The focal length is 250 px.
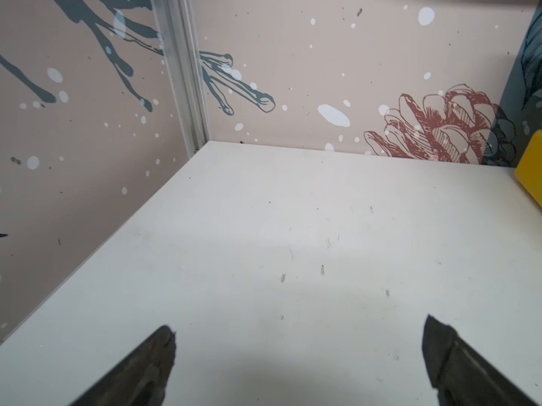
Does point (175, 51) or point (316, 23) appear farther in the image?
point (175, 51)

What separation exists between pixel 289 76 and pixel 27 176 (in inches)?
14.53

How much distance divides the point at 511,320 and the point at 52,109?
497 millimetres

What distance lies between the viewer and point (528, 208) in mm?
301

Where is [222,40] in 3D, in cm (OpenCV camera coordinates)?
(-8.0, -25.7, 42.9)

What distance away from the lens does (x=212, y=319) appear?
23.1cm

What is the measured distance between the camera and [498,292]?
0.219m

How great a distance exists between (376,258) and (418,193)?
14.2 centimetres

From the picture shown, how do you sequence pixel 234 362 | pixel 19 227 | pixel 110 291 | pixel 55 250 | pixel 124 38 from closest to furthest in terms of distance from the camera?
pixel 234 362 → pixel 110 291 → pixel 19 227 → pixel 55 250 → pixel 124 38

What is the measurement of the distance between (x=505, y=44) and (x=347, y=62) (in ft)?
0.788

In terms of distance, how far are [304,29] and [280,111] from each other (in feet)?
0.444

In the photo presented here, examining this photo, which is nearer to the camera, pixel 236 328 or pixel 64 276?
pixel 236 328

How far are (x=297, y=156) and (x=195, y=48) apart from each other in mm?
246

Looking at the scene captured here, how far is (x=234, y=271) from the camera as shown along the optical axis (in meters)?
0.267

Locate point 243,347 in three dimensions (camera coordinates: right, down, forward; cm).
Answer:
(-2.0, 10.7, 21.1)

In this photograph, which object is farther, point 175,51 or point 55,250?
point 175,51

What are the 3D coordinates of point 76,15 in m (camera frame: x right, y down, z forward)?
(-0.227, -0.208, 0.318)

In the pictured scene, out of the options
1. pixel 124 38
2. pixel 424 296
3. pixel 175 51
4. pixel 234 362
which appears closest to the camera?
pixel 234 362

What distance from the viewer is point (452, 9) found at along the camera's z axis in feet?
1.089

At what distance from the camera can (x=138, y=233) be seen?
1.053 ft

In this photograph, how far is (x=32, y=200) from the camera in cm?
29.9

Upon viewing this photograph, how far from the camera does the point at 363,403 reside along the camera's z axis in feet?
0.568

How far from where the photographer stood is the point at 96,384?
2.96 inches
